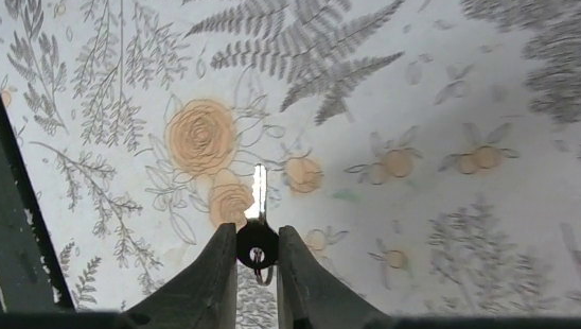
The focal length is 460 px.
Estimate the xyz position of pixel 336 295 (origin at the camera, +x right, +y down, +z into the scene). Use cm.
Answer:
(0.9, 2.5, 8.8)

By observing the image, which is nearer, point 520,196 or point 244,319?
point 520,196

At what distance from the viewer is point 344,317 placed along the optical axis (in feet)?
0.247

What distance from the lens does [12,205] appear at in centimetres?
26.8

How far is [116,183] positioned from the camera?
0.819ft

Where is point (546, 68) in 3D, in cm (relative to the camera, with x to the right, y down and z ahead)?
(10.5, -3.9, 19.7)

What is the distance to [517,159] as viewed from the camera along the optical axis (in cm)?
19.8

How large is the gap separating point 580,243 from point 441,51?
0.098m

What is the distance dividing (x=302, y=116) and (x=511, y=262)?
11.2 cm

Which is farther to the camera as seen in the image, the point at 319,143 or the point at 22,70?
the point at 22,70

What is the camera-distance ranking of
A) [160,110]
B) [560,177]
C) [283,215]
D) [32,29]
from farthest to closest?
[32,29]
[160,110]
[283,215]
[560,177]

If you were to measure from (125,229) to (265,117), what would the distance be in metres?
0.100

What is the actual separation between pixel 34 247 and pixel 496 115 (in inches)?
10.18

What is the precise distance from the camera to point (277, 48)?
0.228 meters

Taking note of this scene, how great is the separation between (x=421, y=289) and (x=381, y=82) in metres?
0.095

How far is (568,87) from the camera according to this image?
19.4 cm

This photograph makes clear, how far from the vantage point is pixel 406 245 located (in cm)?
20.8

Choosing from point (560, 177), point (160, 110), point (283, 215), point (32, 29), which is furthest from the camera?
point (32, 29)

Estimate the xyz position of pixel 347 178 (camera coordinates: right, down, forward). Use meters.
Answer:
(0.026, 0.007, 0.216)

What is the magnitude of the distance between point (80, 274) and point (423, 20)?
0.737 ft

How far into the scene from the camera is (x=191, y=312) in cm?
7.7

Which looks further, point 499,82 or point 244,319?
point 244,319

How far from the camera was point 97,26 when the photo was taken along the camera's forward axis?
25.7 centimetres
